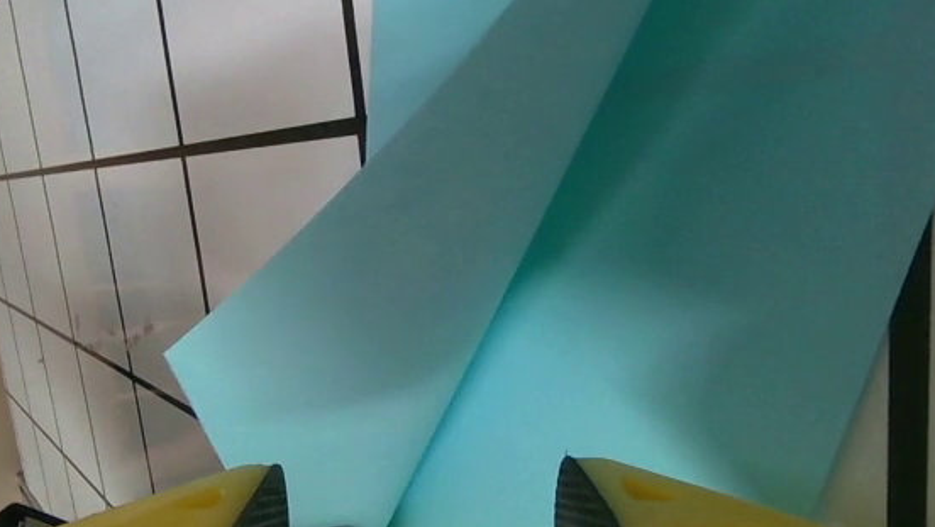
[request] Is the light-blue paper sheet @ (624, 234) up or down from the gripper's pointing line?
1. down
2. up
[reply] 2
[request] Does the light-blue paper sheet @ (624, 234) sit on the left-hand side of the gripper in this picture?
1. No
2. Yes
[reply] 1
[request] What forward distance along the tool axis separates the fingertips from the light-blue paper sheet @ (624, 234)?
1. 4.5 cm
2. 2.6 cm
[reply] 2
